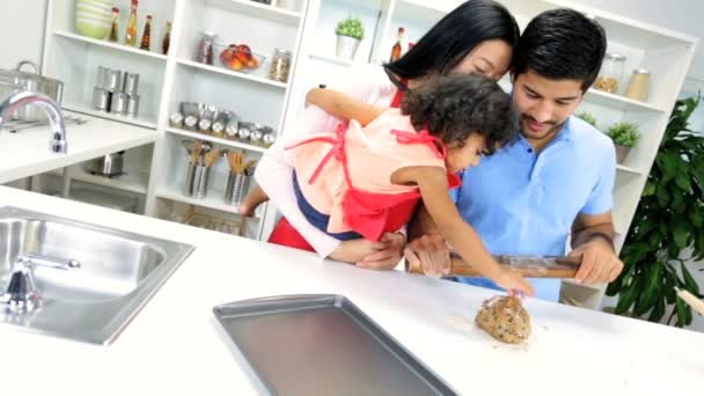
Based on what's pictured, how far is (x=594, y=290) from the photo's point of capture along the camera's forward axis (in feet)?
9.87

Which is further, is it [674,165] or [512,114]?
[674,165]

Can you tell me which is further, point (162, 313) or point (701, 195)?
point (701, 195)

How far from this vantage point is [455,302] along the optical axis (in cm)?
109

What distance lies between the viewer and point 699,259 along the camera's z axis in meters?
3.01

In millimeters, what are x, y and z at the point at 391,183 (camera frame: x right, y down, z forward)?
(89, -32, 1062)

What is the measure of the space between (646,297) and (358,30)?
7.59ft

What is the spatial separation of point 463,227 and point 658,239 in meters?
2.48

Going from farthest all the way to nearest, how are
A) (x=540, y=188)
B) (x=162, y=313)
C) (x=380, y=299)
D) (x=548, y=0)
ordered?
(x=548, y=0), (x=540, y=188), (x=380, y=299), (x=162, y=313)

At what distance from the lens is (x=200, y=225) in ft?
9.90

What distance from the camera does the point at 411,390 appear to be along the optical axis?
72 cm

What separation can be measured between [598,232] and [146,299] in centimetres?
126

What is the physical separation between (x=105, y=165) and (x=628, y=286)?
10.7 ft

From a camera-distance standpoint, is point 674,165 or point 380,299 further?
point 674,165

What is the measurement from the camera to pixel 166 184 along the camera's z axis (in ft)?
9.41

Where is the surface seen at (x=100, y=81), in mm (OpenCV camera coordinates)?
(-1463, -676, 2764)

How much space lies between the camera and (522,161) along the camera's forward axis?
53.9 inches

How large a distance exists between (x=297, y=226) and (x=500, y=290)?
615 millimetres

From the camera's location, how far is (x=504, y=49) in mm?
1161

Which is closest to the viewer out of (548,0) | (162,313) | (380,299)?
(162,313)

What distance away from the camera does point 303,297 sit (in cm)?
90

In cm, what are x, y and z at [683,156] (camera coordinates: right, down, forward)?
(226, -28, 324)

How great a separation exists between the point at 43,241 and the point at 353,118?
0.72 meters
